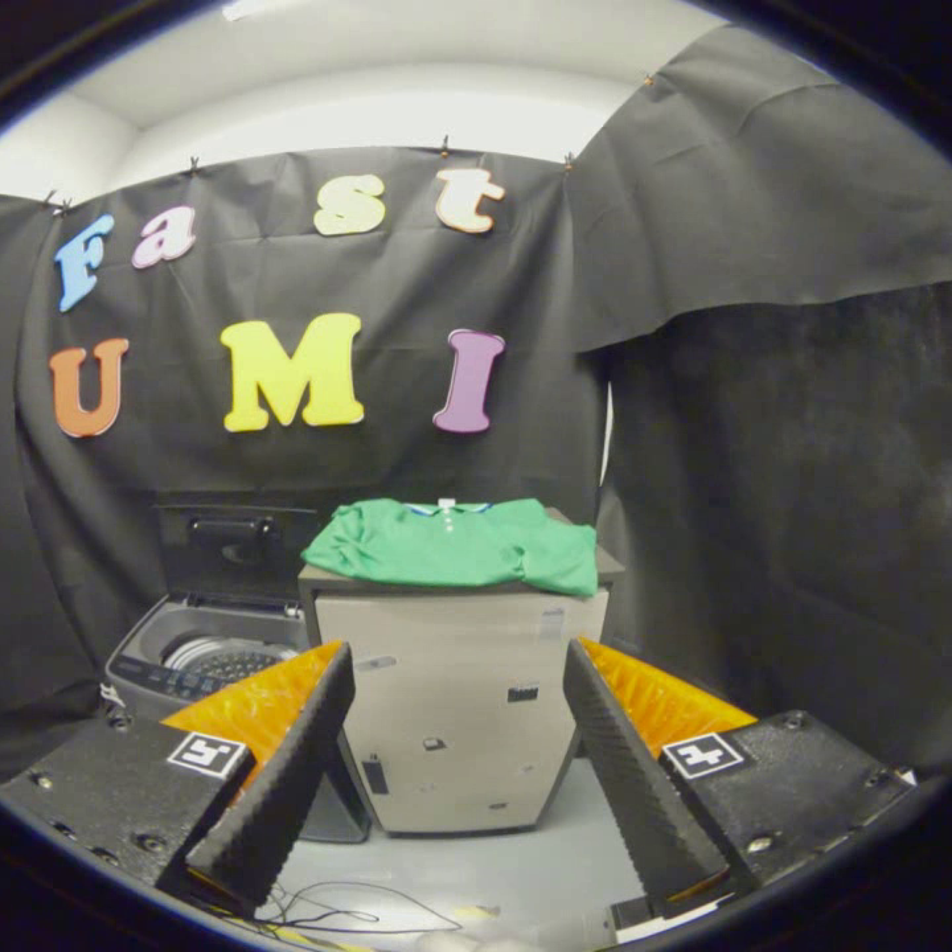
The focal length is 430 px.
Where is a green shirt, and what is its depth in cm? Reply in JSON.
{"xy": [475, 544], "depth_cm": 52.4}
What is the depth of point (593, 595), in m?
0.446
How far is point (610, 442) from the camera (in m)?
1.035
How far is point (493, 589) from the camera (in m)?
0.459
